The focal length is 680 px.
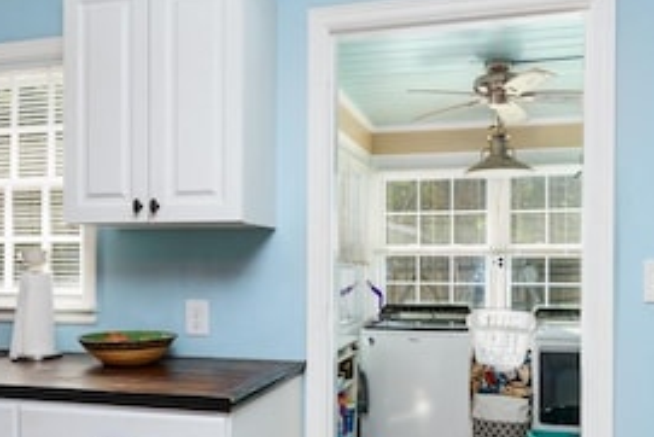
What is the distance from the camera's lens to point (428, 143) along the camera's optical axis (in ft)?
16.8

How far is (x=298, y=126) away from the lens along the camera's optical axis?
233 cm

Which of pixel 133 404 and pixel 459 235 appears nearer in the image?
pixel 133 404

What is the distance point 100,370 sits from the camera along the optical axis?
2.11m

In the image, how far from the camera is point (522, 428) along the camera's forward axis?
3.90m

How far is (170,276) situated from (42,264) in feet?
1.46

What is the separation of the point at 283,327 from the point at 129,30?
3.53ft

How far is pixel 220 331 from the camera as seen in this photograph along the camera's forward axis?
2.37 metres

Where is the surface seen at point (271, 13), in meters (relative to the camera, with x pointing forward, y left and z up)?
(2.34, 0.19, 0.68)

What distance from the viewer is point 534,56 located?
379 centimetres

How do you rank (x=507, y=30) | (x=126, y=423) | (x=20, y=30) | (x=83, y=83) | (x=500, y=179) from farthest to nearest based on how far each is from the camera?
(x=500, y=179) → (x=507, y=30) → (x=20, y=30) → (x=83, y=83) → (x=126, y=423)

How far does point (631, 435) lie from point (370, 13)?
1.55m

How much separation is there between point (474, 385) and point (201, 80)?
9.40 ft

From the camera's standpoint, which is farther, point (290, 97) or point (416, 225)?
point (416, 225)

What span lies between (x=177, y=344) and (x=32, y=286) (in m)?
0.53

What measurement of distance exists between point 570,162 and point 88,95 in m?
3.60

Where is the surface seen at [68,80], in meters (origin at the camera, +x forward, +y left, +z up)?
(2.21, 0.83, 0.43)

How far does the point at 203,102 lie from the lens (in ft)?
6.85

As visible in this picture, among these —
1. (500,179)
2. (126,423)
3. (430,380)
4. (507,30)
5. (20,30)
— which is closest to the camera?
(126,423)

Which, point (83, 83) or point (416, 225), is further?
point (416, 225)

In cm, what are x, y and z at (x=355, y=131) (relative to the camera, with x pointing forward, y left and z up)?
(478, -20, 58)

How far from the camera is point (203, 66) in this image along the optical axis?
2.10 m

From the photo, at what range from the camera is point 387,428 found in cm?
417
